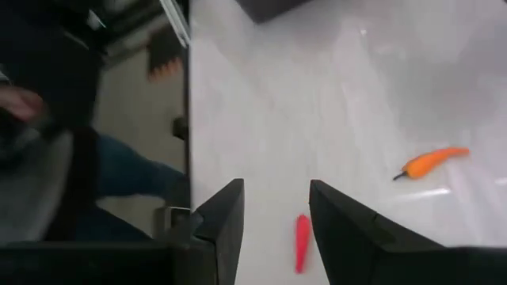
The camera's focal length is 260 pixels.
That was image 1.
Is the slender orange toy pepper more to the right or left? right
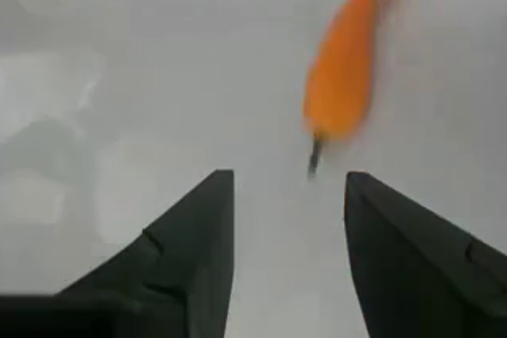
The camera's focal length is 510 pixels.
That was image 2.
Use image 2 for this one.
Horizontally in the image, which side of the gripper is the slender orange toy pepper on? right
